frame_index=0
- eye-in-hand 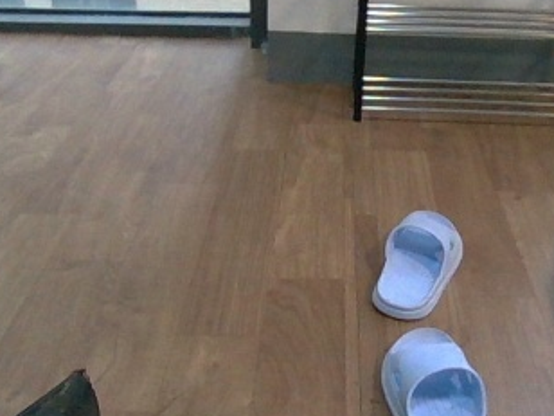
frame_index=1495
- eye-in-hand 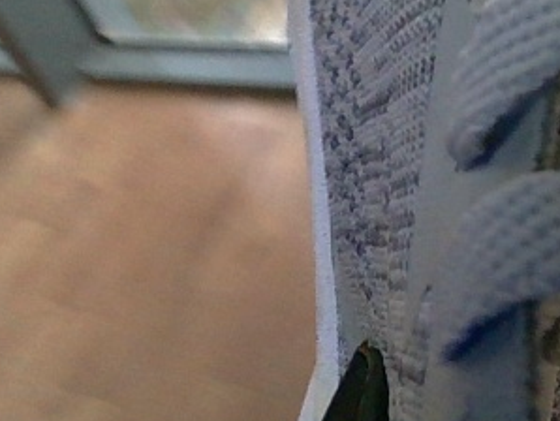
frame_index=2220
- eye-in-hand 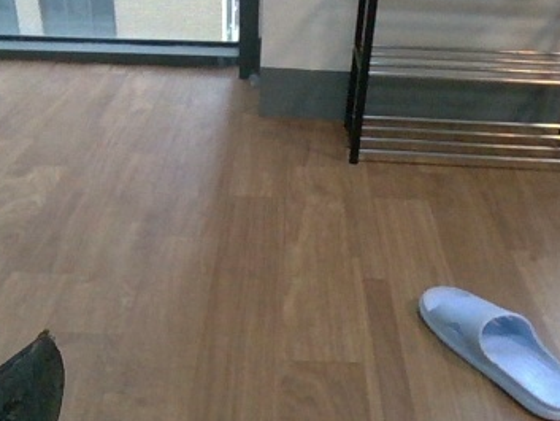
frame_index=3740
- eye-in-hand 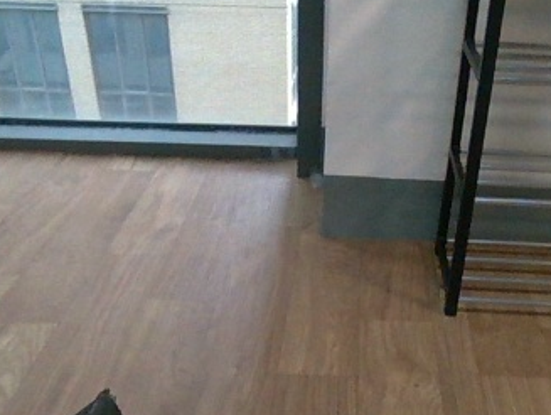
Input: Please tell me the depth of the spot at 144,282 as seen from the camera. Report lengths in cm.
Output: ~109.9 cm
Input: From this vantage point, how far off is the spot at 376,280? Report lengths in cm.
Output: ~107.2 cm
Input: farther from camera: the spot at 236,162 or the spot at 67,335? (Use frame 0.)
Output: The spot at 236,162
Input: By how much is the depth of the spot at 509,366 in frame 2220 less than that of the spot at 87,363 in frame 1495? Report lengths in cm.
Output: 26.6 cm
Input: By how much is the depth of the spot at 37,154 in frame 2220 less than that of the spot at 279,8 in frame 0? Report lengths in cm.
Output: 28.6 cm
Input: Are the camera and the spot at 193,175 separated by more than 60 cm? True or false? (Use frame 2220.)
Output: True
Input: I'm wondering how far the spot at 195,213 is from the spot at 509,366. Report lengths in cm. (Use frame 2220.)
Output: ~57.2 cm
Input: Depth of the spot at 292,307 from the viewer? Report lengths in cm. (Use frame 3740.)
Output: ~101.4 cm
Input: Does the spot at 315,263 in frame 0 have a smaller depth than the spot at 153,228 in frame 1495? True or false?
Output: True
